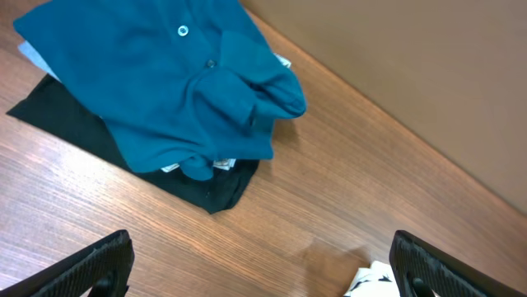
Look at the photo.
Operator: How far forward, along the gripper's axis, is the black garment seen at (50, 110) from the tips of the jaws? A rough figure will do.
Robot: About 0.24 metres
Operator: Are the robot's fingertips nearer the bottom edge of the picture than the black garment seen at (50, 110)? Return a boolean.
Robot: True
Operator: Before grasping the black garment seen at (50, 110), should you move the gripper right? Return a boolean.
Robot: False
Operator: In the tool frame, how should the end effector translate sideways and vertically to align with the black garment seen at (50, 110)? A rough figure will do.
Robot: 0.26 metres left; 0.03 metres down
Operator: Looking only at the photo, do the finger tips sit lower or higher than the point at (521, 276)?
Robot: Higher
